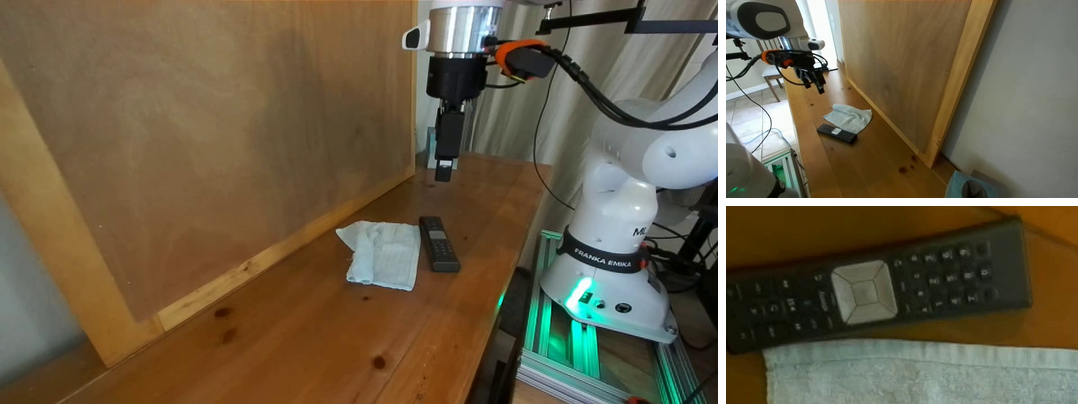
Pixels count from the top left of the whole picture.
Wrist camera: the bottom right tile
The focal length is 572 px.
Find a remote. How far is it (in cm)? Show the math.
Location: (942, 278)
Opposite edges: (862, 249), (875, 328)
Apparent size = √((875 − 862)² + (328 − 249)²) = 80 px
Actual size ≈ 4.6 cm
Depth = focal length × actual size ÷ apparent size = 572 × 4.6 ÷ 80 = 32.9 cm
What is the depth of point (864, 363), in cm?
37.0
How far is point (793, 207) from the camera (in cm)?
34.0
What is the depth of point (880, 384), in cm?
37.5
